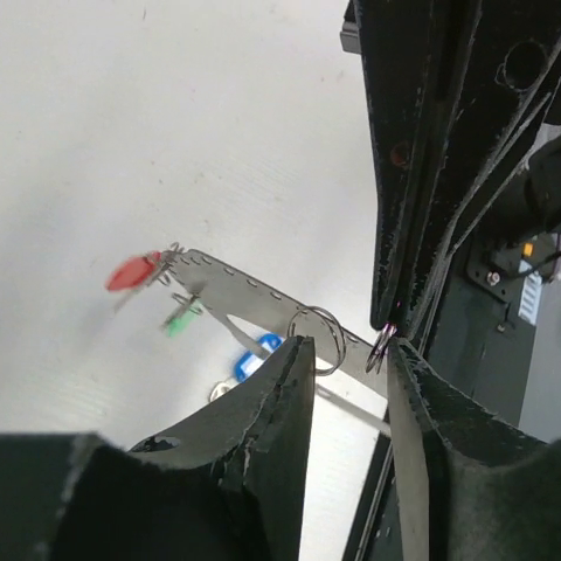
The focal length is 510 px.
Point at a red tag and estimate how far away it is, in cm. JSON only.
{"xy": [136, 269], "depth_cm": 37.4}
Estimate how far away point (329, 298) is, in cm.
45.5
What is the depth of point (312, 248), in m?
0.461
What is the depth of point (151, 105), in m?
0.420
